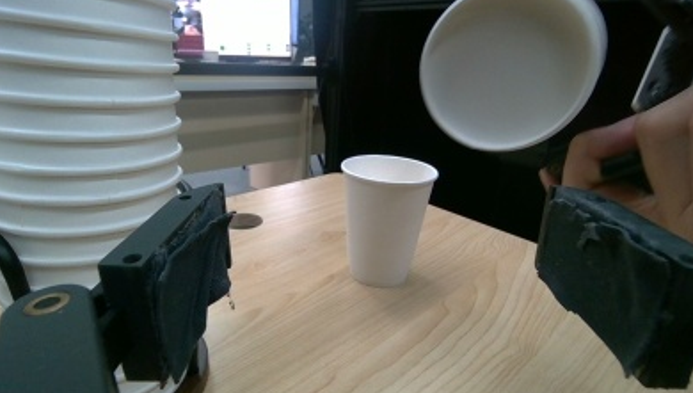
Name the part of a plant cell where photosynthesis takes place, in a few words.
The chloroplast
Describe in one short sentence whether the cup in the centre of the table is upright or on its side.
The cup is standing upright.
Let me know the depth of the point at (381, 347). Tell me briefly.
About 29.1 cm.
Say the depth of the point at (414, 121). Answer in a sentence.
It's roughly 144.7 cm from the lens.
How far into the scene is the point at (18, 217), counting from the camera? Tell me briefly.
15.8 cm or so.
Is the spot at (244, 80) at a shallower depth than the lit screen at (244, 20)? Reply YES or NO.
YES
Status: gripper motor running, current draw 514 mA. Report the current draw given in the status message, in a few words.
514 mA
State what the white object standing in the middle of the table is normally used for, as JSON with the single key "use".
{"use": "holding drinks"}
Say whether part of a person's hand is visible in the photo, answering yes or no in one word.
Yes
